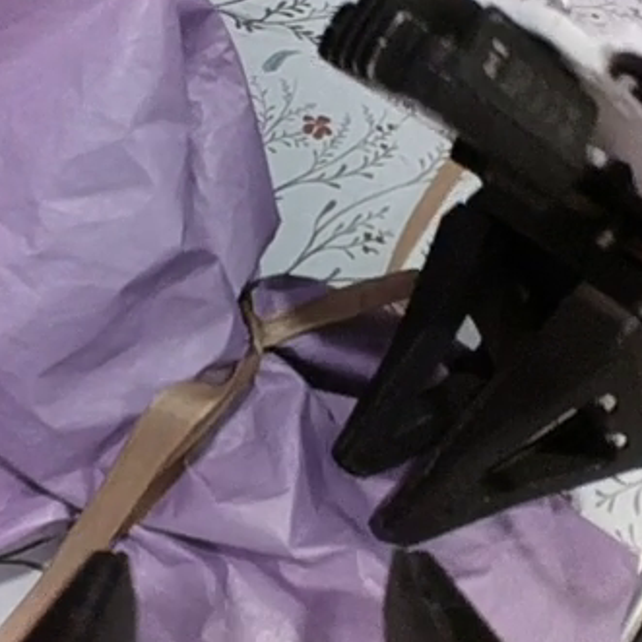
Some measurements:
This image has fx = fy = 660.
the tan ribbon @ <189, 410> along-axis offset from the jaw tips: 4.9 centimetres.
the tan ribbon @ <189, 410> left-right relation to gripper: Left.
